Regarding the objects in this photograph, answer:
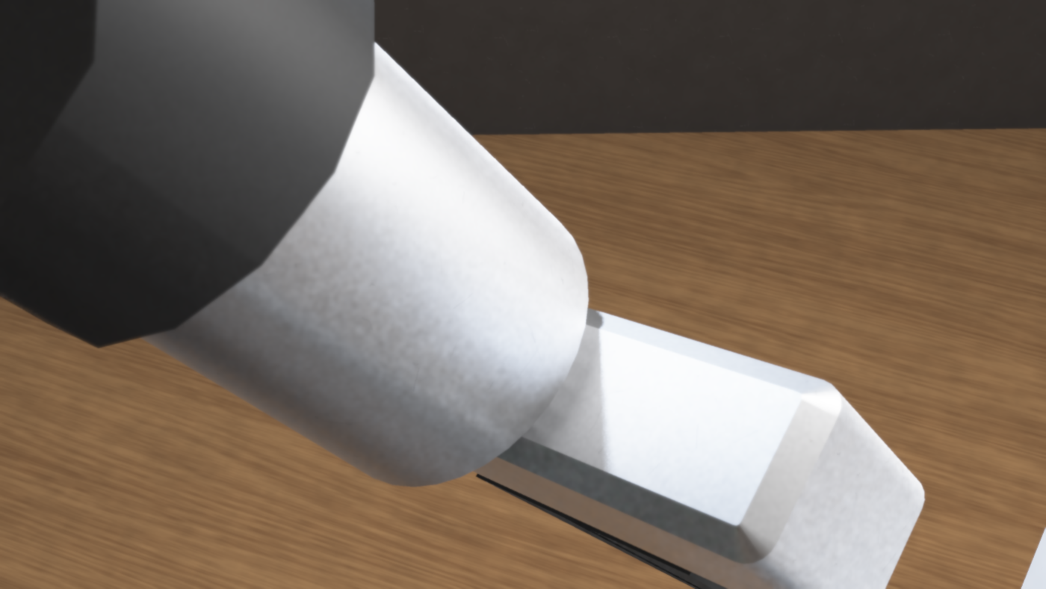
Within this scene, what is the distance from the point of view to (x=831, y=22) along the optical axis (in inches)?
106.09

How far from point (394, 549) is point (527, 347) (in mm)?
1792

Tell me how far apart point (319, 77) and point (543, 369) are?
0.199ft

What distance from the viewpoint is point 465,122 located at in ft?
9.173

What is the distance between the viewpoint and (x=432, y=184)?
172 mm

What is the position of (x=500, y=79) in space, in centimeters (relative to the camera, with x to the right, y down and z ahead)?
(-4.7, -44.3, 273.5)

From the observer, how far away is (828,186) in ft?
8.837

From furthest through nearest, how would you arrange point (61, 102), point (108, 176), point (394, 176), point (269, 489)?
point (269, 489)
point (394, 176)
point (108, 176)
point (61, 102)

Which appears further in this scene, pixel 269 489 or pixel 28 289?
pixel 269 489

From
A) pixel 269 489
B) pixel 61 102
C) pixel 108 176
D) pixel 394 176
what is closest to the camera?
pixel 61 102

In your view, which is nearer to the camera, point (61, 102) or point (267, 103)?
point (61, 102)

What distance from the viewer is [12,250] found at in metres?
0.143

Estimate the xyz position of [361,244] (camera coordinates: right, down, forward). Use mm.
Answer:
(-20, -6, 164)

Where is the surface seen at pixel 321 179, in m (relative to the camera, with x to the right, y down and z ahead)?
(-0.023, -0.013, 0.151)

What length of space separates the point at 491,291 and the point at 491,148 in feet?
8.577

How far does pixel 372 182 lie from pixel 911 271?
2432mm

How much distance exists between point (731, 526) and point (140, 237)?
0.271ft

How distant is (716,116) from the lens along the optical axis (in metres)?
2.821

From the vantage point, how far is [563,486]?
19.6 cm

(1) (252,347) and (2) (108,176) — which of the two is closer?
(2) (108,176)

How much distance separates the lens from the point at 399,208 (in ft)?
0.547

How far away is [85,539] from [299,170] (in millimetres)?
1925

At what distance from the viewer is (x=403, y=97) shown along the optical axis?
0.172 metres
